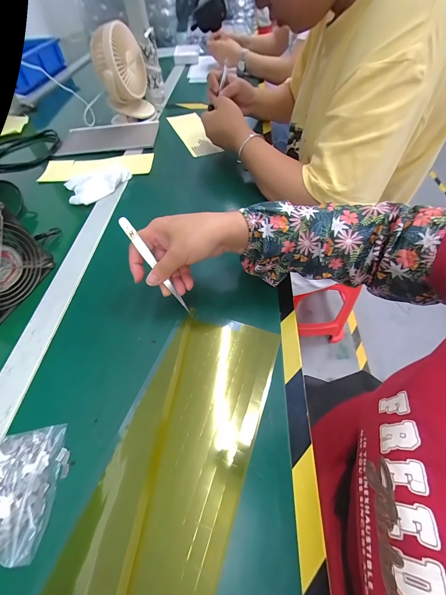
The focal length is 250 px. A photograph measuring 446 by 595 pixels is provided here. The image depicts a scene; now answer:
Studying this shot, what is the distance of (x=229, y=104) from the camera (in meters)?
0.467

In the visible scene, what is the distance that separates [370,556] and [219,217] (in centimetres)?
29.0

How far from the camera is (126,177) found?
0.518 metres

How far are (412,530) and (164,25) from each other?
2.065 m

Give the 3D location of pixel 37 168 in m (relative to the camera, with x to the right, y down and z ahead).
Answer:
(-0.446, -0.309, 0.602)

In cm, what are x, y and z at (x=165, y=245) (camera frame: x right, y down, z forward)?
(-6.6, -5.9, 28.5)

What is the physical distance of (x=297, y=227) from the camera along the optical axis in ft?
0.883

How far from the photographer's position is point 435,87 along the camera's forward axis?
1.113ft

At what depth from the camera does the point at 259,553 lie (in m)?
0.232

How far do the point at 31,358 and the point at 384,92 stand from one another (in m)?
0.562

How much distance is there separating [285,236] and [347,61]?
1.005ft

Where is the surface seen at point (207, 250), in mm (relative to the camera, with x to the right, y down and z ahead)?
(-17, -51, 271)

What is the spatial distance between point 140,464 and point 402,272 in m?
0.331

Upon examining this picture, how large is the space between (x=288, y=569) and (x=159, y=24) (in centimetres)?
207.5

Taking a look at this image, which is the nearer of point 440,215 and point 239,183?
point 440,215

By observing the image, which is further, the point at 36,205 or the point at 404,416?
the point at 36,205

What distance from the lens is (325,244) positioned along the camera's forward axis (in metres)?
0.274

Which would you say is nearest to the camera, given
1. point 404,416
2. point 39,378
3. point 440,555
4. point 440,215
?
point 440,555

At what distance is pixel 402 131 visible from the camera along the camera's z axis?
0.365m

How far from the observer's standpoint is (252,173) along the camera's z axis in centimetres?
47.6

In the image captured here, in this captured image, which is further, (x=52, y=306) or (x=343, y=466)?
(x=52, y=306)

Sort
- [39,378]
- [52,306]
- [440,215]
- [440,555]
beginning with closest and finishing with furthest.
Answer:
[440,555], [440,215], [39,378], [52,306]

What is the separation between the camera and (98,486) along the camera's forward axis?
239mm
